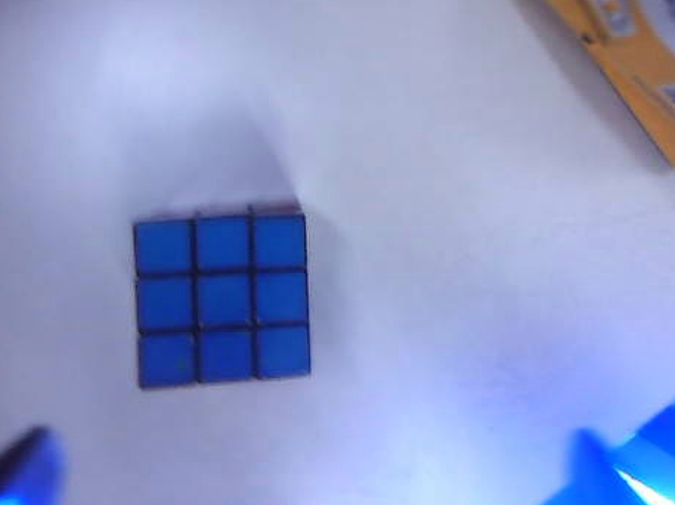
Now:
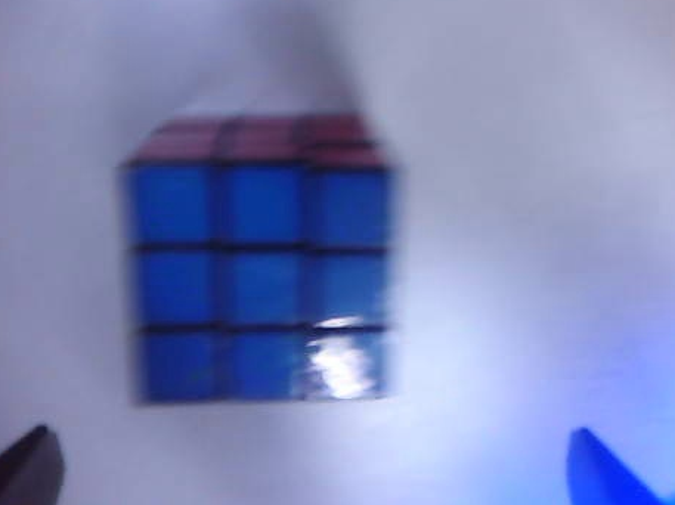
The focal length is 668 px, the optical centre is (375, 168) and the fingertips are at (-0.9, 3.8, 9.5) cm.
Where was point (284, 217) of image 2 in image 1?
[239, 250]
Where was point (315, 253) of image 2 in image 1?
[259, 272]
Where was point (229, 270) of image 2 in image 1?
[203, 289]
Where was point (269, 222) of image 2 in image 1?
[229, 253]
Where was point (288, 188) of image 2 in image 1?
[242, 231]
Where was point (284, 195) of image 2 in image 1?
[239, 235]
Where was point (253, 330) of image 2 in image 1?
[215, 330]
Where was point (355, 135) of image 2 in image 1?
[290, 206]
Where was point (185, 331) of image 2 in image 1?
[171, 334]
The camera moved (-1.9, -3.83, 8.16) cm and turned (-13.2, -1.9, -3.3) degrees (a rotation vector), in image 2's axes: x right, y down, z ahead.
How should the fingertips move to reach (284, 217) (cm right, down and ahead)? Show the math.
Match in image 1: (239, 250)
Lens distortion: small
Without the rotation = (239, 250) rotated by (13.2, 1.9, 3.3) degrees = (262, 88)
Parallax in y = 88 − 217 = -129 px
Pixels from centre = 88 − 168 = -80 px
Depth = (focal length × move down − pixels from centre × move ahead) ÷ parallax = (668 × (-3.83) − (-80) × 8.16) ÷ (-129) = (-2558.44 − (-652.8)) ÷ (-129) = -1905.64 ÷ (-129) = 14.8 cm
Right of the camera = (x − centre x) × depth ÷ focal length = (284 − 375) × 14.8 ÷ 668 = -2.0 cm
Down from the camera = (y − centre y) × depth ÷ focal length = (217 − 168) × 14.8 ÷ 668 = 1.1 cm
From the fingertips = (right, down, depth) − fingertips = (-2.0, 1.1, 14.8) − (-0.9, 3.8, 9.5) = (-1.1, -2.7, 5.3) cm
Is that point where the fingertips would close? no
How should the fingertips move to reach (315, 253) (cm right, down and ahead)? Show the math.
Match in image 1: (259, 272)
Lens distortion: small
Without the rotation = (259, 272) rotated by (13.2, 1.9, 3.3) degrees = (281, 111)
Parallax in y = 111 − 253 = -142 px
Pixels from centre = 111 − 168 = -57 px
Depth = (focal length × move down − pixels from centre × move ahead) ÷ parallax = (668 × (-3.83) − (-57) × 8.16) ÷ (-142) = (-2558.44 − (-465.12)) ÷ (-142) = -2093.32 ÷ (-142) = 14.7 cm
Right of the camera = (x − centre x) × depth ÷ focal length = (315 − 375) × 14.7 ÷ 668 = -1.3 cm
Down from the camera = (y − centre y) × depth ÷ focal length = (253 − 168) × 14.7 ÷ 668 = 1.9 cm
From the fingertips = (right, down, depth) − fingertips = (-1.3, 1.9, 14.7) − (-0.9, 3.8, 9.5) = (-0.4, -1.9, 5.2) cm
Is that point where the fingertips would close? no
